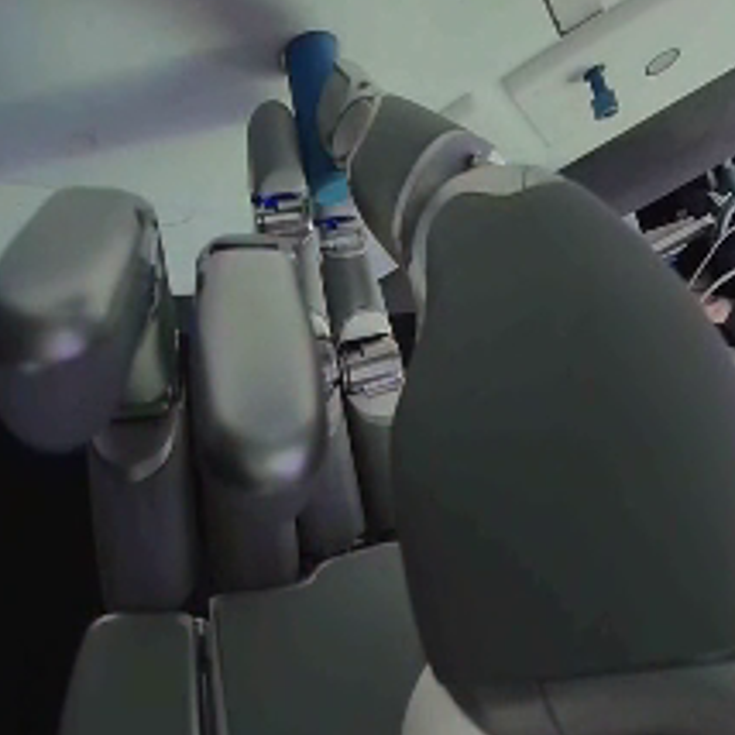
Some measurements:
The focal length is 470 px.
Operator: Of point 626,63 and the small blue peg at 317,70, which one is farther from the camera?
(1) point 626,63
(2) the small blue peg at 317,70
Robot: 1
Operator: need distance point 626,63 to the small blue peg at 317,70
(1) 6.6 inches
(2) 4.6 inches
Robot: 1
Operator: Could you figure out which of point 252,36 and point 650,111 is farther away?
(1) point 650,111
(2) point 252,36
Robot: 1
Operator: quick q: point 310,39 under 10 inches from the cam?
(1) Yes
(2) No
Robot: 1
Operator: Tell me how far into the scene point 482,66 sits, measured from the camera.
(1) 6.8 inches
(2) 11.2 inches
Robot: 1
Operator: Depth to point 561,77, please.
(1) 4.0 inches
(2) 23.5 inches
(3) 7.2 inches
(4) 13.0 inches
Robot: 3
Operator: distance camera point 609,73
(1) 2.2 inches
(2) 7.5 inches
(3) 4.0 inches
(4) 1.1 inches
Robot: 2
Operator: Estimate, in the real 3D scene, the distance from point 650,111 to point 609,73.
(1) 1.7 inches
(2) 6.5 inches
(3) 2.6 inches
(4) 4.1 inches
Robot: 4
